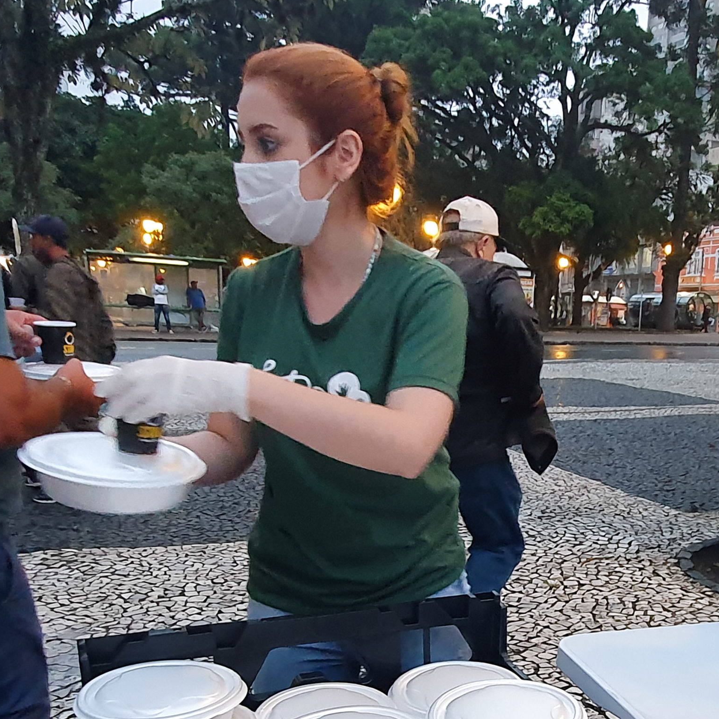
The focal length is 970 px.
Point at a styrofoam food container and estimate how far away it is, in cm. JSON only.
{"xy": [111, 473], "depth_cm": 110.7}
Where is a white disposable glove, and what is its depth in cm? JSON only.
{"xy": [176, 389], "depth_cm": 107.0}
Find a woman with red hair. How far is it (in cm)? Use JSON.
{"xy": [329, 360], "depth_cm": 120.3}
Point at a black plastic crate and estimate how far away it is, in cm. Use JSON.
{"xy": [312, 630], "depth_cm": 112.9}
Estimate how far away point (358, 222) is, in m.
1.306
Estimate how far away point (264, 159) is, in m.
1.251
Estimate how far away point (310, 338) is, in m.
1.222
